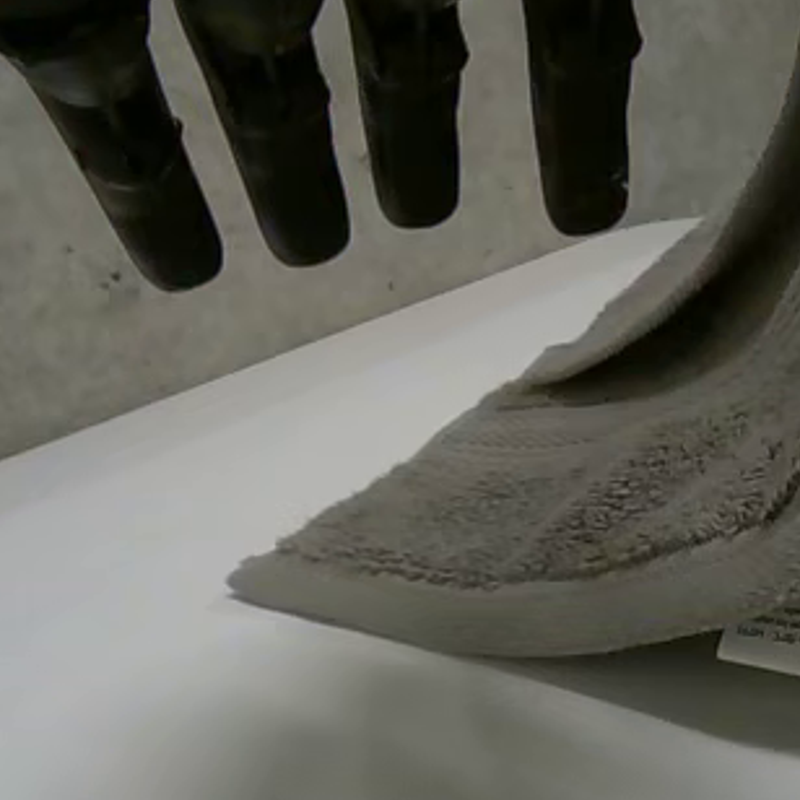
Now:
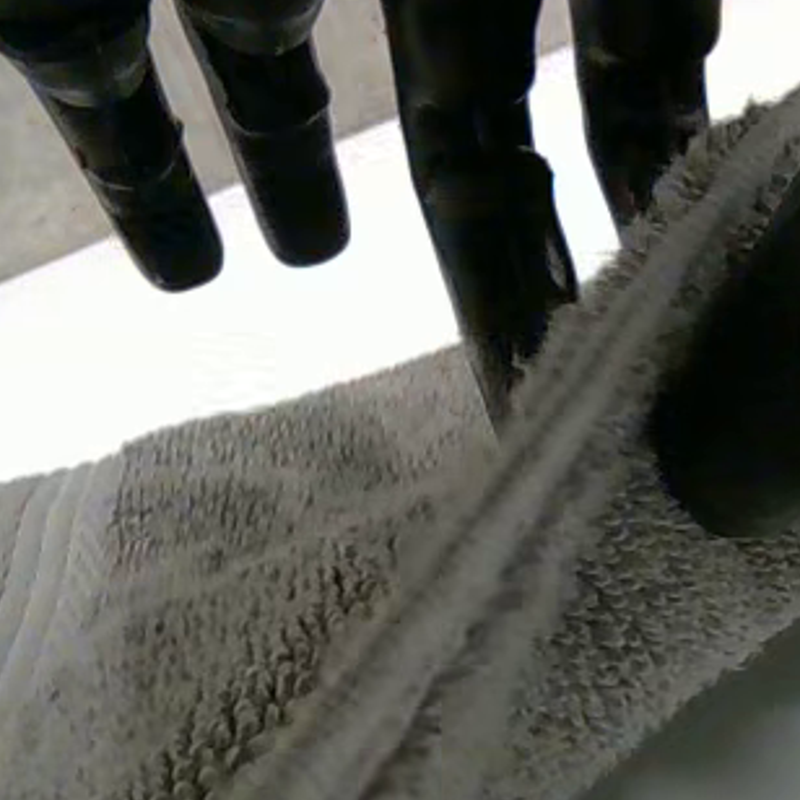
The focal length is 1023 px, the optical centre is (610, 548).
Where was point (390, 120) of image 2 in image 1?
out of view
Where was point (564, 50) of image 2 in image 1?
[214, 383]
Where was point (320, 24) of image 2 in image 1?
out of view
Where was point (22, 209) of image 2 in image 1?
out of view
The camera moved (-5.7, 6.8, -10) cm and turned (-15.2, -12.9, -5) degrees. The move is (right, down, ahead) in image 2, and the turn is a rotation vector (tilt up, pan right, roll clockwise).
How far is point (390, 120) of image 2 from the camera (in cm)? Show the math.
In image 1: out of view, so can't triangulate
Estimated depth: about 69.7 cm
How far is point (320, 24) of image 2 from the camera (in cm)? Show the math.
In image 1: out of view, so can't triangulate
Estimated depth: about 65.7 cm
